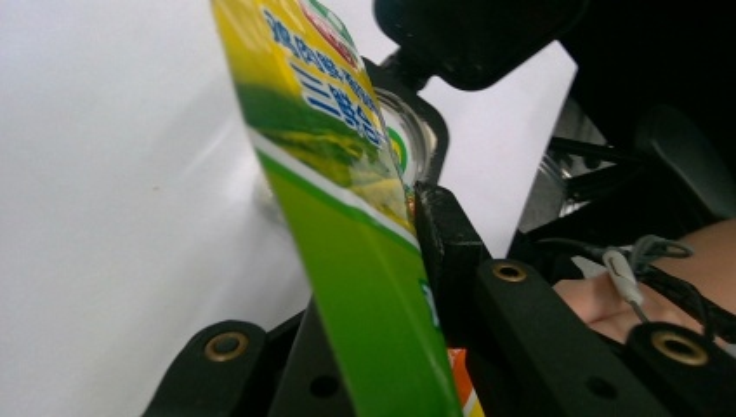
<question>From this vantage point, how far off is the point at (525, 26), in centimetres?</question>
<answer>Looks like 16.1 centimetres.</answer>
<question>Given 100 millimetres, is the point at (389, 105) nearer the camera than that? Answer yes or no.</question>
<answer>No.</answer>
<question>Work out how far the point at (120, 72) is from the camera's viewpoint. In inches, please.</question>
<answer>Close to 8.1 inches.</answer>
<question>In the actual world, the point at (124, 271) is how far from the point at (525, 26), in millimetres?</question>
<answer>roughly 221 millimetres</answer>
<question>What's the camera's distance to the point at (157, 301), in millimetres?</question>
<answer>The camera is 192 millimetres from the point at (157, 301).</answer>
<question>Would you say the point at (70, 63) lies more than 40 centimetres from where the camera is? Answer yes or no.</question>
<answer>No.</answer>
